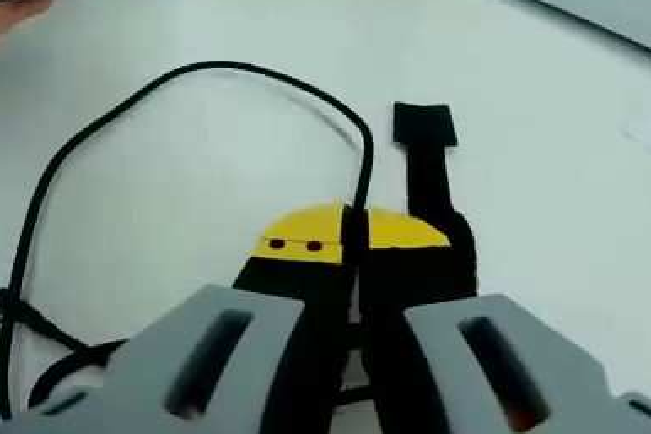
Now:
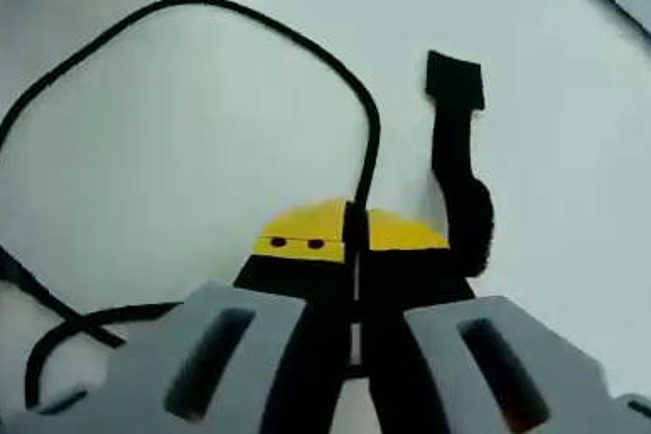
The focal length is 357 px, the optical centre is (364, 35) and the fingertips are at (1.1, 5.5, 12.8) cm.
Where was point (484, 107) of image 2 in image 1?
[457, 143]
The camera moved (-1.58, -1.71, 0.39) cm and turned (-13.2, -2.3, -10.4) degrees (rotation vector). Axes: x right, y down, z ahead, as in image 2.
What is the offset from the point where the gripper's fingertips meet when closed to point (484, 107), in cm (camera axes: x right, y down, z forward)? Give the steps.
Same point in image 1: (457, 143)
Lens distortion: small
Corrected for the turn = (457, 143) rotated by (13.2, 2.3, 10.4) degrees = (455, 74)
Shift in y = 74 - 107 = -33 px
Pixels from centre = 74 - 35 = 39 px
Depth = (focal length * move down - pixels from centre * move ahead) / shift = (357 * (-1.71) - 39 * 0.39) / (-33) = (-610.47 - 15.21) / (-33) = -625.68 / (-33) = 19.0 cm
Right of the camera: about 6.7 cm
Down from the camera: about 4.0 cm
Offset = (right, down, depth) - fingertips = (6.7, 4.0, 19.0) - (1.1, 5.5, 12.8) = (5.6, -1.5, 6.2) cm
Would closing now pinch that exact spot? no
